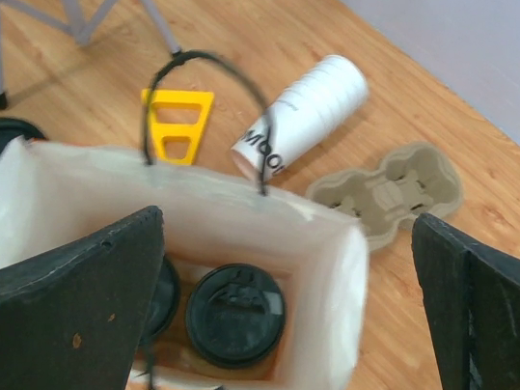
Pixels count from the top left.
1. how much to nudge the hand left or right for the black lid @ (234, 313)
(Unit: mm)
Left by 54 mm
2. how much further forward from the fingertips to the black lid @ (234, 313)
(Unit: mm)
Approx. 51 mm
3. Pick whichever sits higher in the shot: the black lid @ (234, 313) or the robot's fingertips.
The robot's fingertips
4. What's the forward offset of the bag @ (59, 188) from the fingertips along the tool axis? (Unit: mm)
Approx. 84 mm
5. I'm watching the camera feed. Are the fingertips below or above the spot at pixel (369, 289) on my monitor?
Above
